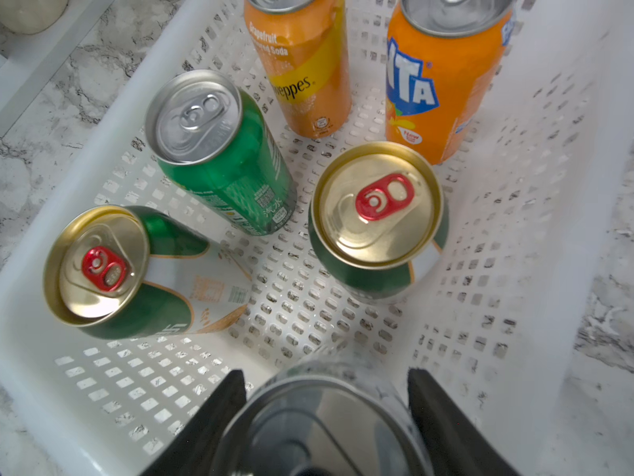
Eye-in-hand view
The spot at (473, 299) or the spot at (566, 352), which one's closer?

The nearer one is the spot at (566, 352).

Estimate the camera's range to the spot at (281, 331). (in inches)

About 8.6 in from the camera.

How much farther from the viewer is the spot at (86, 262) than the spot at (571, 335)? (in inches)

My estimate is 1.1 in.

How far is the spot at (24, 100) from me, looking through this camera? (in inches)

Maybe 13.5 in.

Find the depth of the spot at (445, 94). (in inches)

About 5.8 in.

